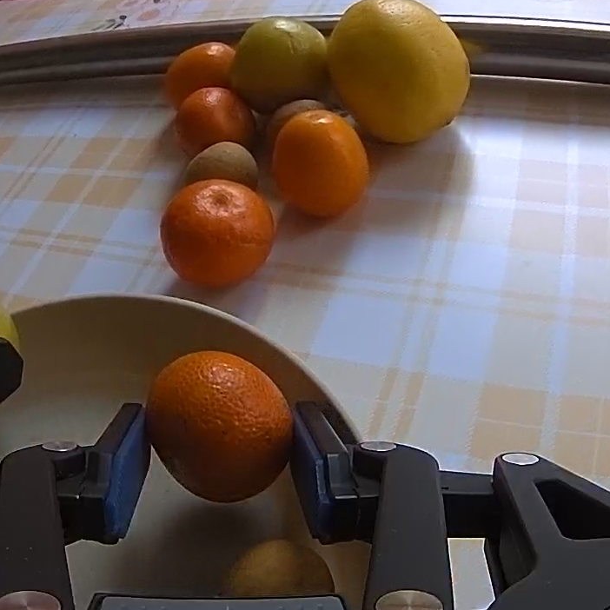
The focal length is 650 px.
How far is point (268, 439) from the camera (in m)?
0.123
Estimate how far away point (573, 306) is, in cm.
18.5
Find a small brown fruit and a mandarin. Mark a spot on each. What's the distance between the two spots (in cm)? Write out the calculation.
Small brown fruit: pixel (281, 566), depth ≈ 13.8 cm
Mandarin: pixel (220, 423), depth ≈ 12.3 cm
Offset in the image plane ≈ 4.2 cm
Depth offset = 13.8 − 12.3 = 1.5 cm
Straight-line distance = √(offset in the image plane² + depth offset²) = √(4.2² + 1.5²) = 4.5 cm
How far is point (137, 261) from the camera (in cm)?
25.7
